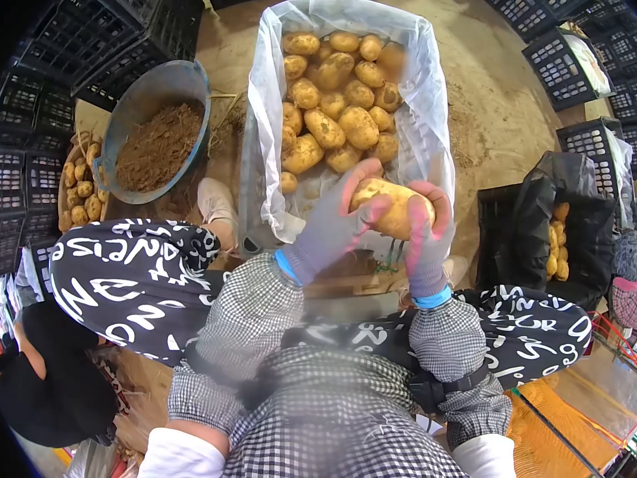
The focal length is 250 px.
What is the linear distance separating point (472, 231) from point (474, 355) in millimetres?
509

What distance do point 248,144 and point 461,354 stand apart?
0.432 m

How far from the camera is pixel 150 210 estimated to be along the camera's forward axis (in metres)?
0.661

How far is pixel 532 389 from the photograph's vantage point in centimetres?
35.0

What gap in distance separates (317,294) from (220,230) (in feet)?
1.028

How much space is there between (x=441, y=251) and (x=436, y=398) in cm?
21.9

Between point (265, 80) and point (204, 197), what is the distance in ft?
1.203

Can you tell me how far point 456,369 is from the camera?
25.7cm

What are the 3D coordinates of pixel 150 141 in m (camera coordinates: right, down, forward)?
(-0.499, -0.284, 0.554)

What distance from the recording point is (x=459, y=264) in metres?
0.616

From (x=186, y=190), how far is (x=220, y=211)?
0.194 meters

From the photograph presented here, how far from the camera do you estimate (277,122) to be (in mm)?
418

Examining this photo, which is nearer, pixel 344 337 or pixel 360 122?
pixel 344 337

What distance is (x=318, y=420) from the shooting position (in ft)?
0.732

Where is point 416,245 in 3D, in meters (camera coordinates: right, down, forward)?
(0.118, 0.008, 0.281)

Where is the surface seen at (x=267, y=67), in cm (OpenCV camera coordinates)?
(-9.7, -30.2, 35.0)

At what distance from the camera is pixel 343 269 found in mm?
637

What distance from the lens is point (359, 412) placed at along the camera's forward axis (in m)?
0.247

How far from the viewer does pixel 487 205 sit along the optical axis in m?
0.610
